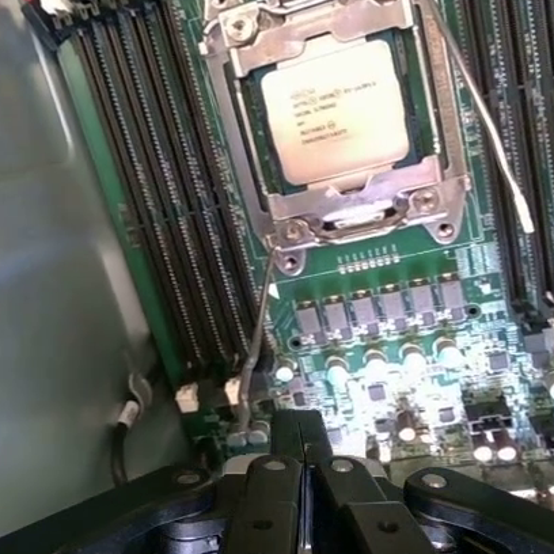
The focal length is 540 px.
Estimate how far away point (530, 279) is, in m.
0.184
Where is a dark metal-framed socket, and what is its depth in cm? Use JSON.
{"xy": [230, 46], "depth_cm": 17.5}
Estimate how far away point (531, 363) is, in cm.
19.5
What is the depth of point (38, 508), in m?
0.146
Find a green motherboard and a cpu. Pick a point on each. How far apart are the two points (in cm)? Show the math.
Green motherboard: at (420, 311), depth ~ 18.9 cm
Cpu: at (336, 110), depth ~ 17.2 cm
Gap in the image plane ~ 7.3 cm
Depth gap = 18.9 - 17.2 = 1.7 cm
Straight-line distance = sqrt(gap in the image plane**2 + depth gap**2) = sqrt(7.3**2 + 1.7**2) = 7.5 cm
